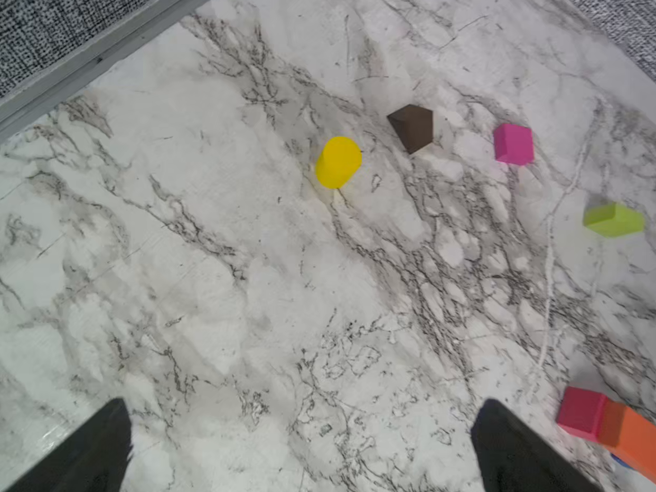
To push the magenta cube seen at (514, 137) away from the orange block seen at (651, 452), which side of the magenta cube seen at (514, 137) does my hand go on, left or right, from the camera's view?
Right
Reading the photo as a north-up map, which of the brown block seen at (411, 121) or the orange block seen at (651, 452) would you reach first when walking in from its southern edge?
The orange block
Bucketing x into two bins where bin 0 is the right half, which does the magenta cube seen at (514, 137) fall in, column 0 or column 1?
Column 0
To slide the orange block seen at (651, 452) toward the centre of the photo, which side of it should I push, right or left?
Right
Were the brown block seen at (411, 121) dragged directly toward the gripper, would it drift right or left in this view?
Left
